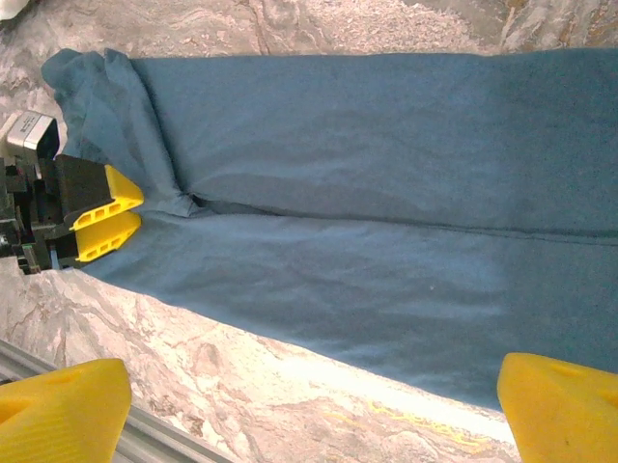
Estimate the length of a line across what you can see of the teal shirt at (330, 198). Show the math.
True size ≈ 21.8 cm
Edge pixels: (330, 56), (330, 356)
Size in the image = 356 - 56 = 300 px
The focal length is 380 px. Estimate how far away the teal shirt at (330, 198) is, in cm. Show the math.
Depth = focal length × true size / size in the image = 380 × 21.8 / 300 = 27.6 cm
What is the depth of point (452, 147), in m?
0.23
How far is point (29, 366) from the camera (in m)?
0.47
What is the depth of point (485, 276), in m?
0.22
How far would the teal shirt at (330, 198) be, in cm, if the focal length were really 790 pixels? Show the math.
Depth = focal length × true size / size in the image = 790 × 21.8 / 300 = 57.4 cm
